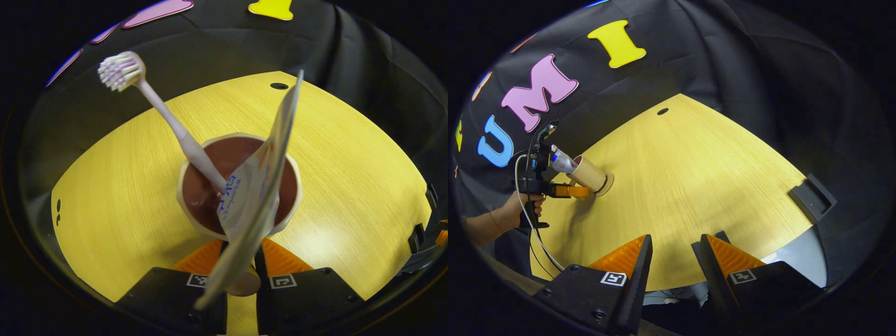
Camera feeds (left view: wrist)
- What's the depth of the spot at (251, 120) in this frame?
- I'd say 10.9 in.
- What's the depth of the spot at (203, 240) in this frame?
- I'd say 6.7 in.
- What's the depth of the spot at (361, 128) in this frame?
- I'd say 9.3 in.
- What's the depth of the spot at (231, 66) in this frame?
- I'd say 13.5 in.
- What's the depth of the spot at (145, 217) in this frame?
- I'd say 7.6 in.
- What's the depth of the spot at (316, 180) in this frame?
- I'd say 7.6 in.
